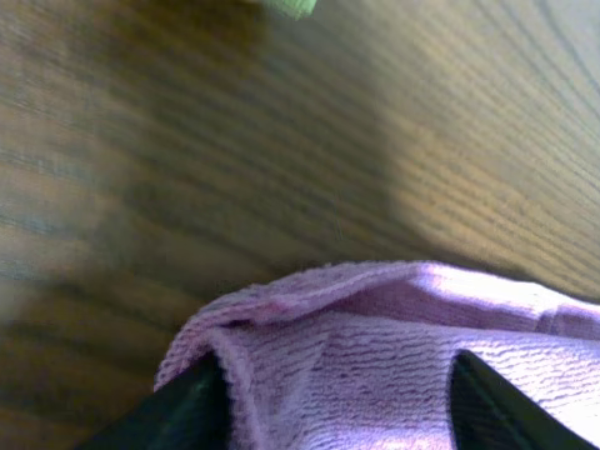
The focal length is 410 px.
Query: Range to the spot at 38,305, in mm?
Result: 87 millimeters.
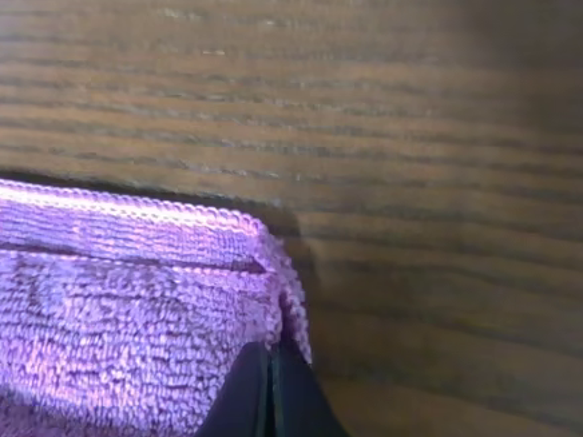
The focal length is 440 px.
Query: Range to the spot at 306,238, in mm?
Result: 105 millimeters.
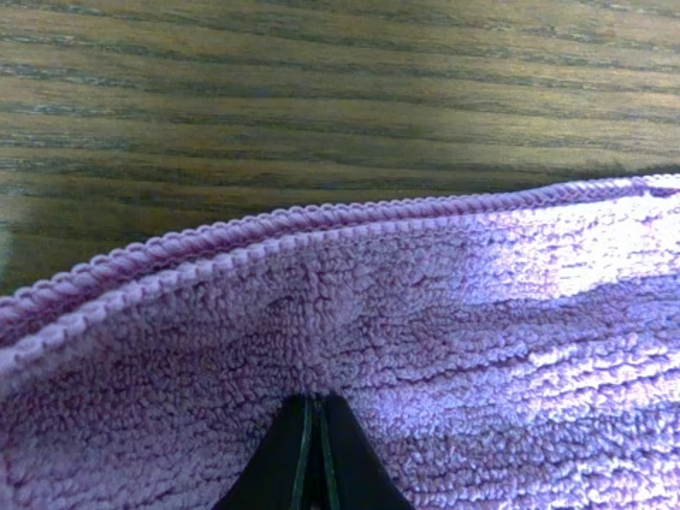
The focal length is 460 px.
Query: Range to the spot at 672,305, in mm?
Result: 117 millimeters.
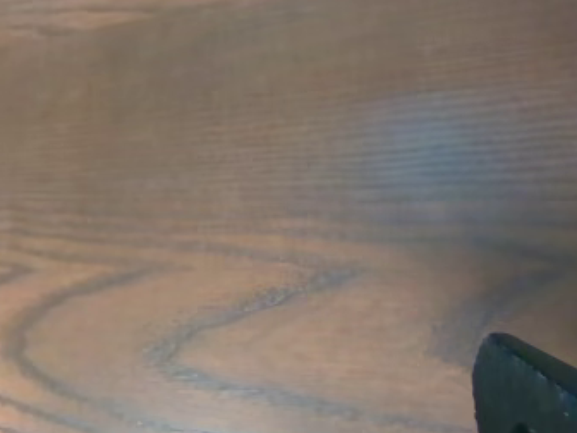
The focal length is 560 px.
Query: Range to the spot at 177,136, in mm?
Result: 325 millimeters.
